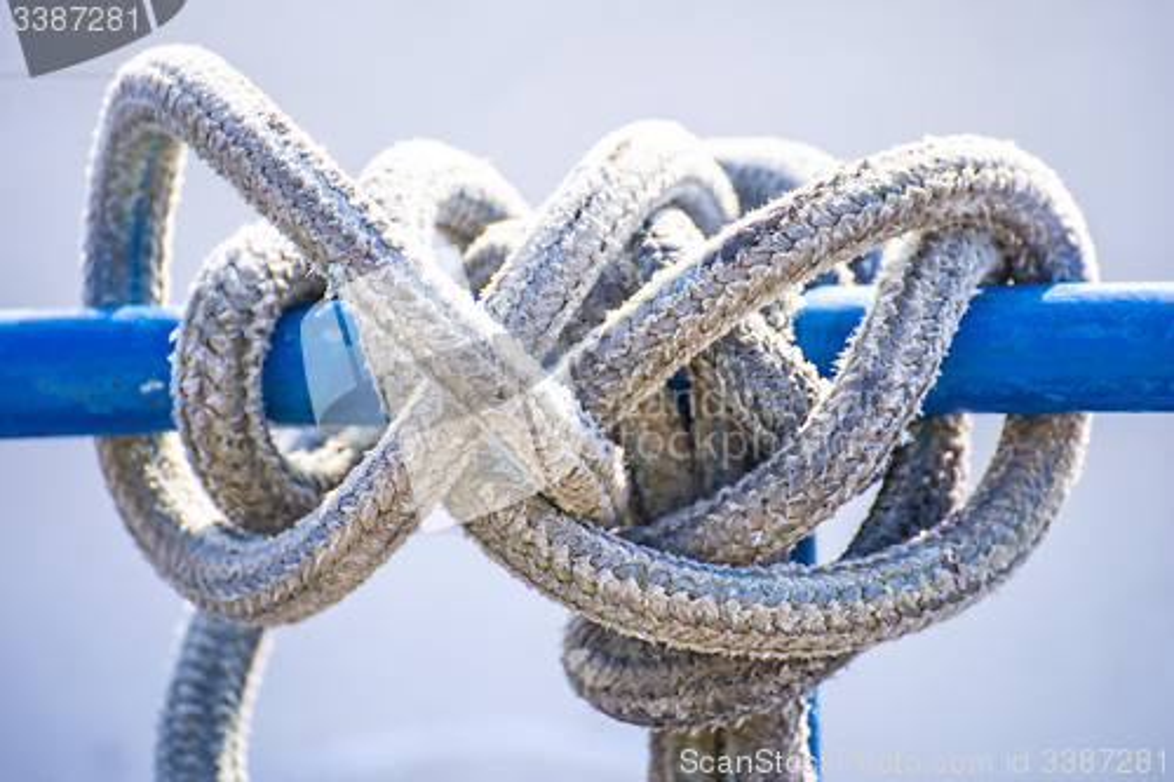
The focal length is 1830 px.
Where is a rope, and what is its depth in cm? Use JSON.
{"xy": [578, 400], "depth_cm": 41.1}
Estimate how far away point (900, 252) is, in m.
0.448
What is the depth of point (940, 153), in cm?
43.7
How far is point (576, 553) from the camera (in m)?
0.411
